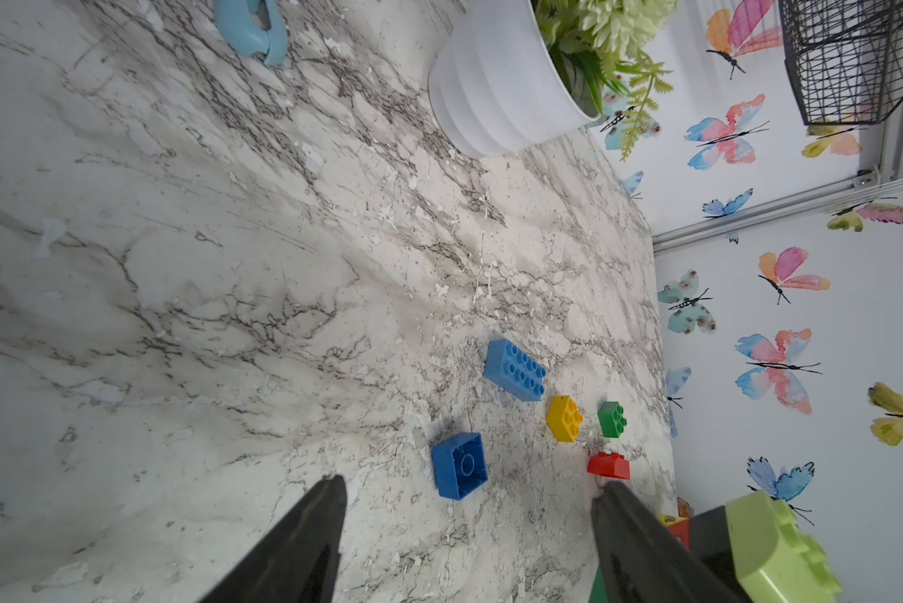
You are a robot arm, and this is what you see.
Q1. What's the approach distance from the fingertips to the blue square at (460, 466)?
A1. 4.0 in.

